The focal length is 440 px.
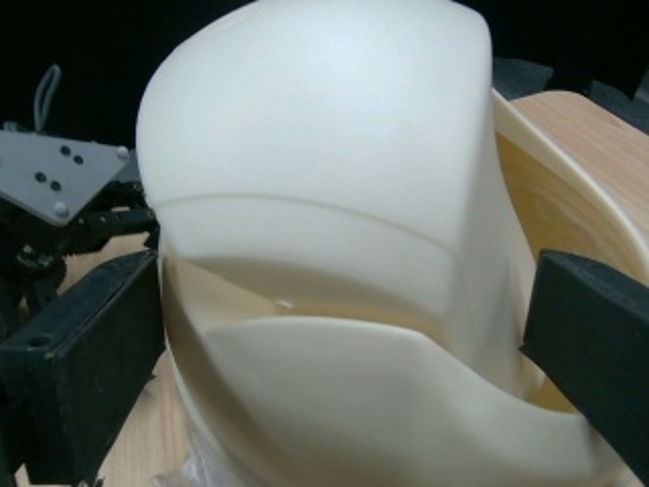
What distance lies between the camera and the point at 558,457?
0.070 m

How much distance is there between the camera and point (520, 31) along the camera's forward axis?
56.23 inches

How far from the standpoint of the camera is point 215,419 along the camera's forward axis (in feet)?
0.301

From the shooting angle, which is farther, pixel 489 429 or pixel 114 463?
pixel 114 463

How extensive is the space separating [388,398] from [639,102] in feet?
5.725

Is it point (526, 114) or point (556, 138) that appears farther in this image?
point (526, 114)

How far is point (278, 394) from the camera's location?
7.4 centimetres

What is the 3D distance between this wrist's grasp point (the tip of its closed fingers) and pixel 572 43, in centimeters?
140.7

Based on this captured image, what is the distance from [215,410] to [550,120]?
1.350 ft

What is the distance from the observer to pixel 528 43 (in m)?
1.439

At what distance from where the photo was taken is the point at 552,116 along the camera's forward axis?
40.7cm

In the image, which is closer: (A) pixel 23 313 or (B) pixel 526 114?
(A) pixel 23 313

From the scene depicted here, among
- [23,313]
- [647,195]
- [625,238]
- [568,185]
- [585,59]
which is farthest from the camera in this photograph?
[585,59]

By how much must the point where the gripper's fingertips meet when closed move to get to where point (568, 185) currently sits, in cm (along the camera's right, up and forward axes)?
(7.0, 2.4, 2.5)

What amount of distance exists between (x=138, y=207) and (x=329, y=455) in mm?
252

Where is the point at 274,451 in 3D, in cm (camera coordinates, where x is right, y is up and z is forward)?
(-0.9, -3.9, 8.3)

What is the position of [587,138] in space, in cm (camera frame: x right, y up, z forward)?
(22.1, 8.8, 37.8)

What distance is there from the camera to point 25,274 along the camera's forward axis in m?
0.222

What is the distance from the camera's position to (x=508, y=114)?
13.9 centimetres

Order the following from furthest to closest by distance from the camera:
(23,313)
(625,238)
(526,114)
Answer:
(526,114), (23,313), (625,238)

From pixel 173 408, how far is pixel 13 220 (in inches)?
5.21

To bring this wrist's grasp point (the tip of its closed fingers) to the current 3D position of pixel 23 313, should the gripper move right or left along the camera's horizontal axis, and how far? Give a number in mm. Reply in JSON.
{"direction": "left", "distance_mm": 165}

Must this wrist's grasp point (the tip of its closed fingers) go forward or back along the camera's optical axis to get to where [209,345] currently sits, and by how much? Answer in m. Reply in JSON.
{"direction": "back", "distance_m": 0.033}

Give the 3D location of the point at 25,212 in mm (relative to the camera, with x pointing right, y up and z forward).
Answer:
(-147, 15, 210)

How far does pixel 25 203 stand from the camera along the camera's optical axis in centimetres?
18.7
